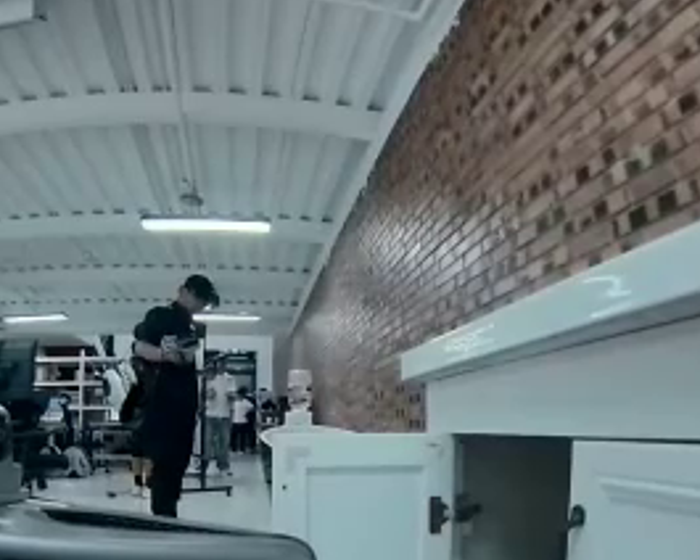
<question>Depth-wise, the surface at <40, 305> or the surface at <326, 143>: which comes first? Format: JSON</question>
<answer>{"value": "surface at <326, 143>"}</answer>
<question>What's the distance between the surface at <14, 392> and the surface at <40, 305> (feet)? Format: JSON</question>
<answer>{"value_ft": 5.2}</answer>
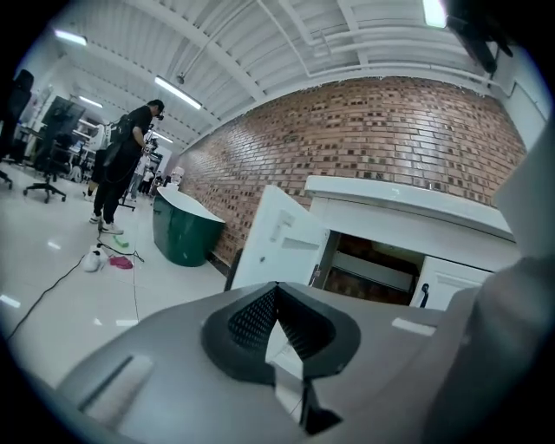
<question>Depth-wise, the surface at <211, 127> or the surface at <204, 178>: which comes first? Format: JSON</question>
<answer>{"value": "surface at <204, 178>"}</answer>
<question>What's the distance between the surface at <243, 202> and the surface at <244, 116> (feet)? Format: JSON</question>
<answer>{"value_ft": 6.1}</answer>
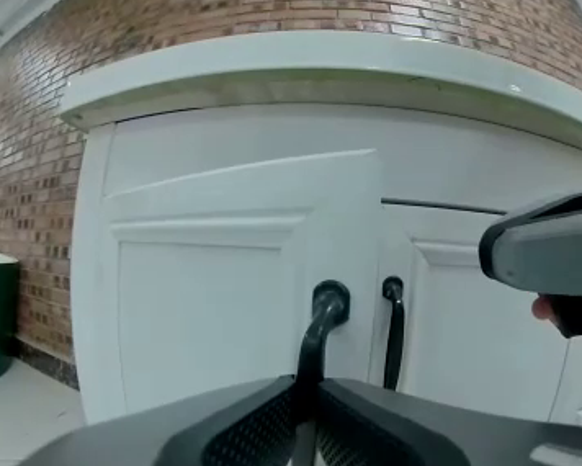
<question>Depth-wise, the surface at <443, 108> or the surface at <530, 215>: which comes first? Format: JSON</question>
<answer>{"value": "surface at <530, 215>"}</answer>
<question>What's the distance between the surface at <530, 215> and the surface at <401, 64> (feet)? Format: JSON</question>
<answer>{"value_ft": 0.5}</answer>
